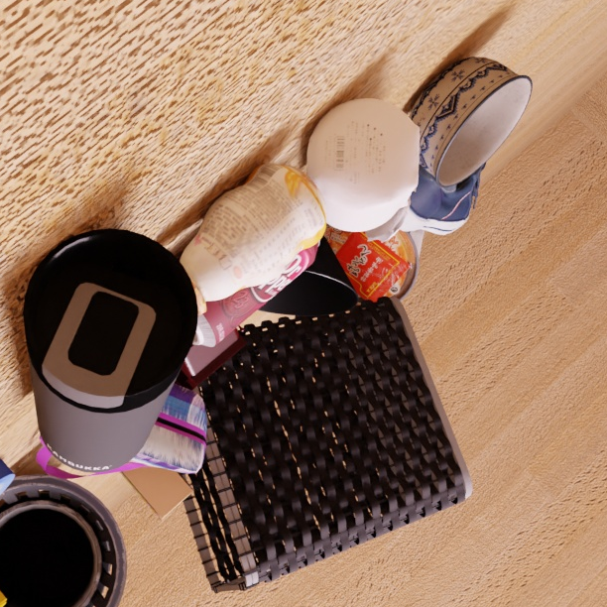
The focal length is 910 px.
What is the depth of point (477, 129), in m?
0.778
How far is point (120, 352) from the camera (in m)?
0.496
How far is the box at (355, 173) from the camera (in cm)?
66.8
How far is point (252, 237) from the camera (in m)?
0.546
